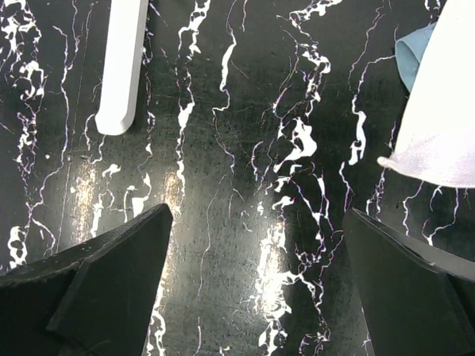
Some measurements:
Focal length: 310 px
**Question:** Where does the off-white cloth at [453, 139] sit, left or right, with respect to the gripper?
**Answer:** right

**Question:** Tell me the distance from the camera to the off-white cloth.
**Answer:** 22.9 cm

